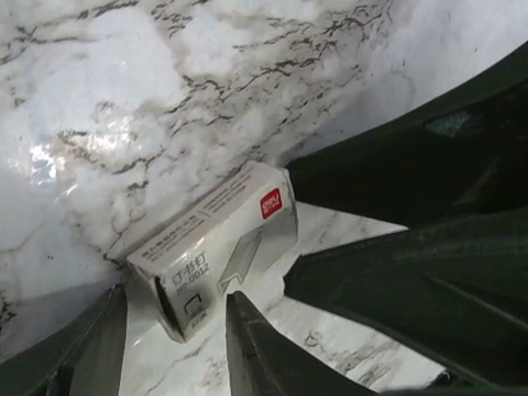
1. Would the box at column 223, row 242 go between two walls 1.5 centimetres apart? Format: JSON
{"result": false}
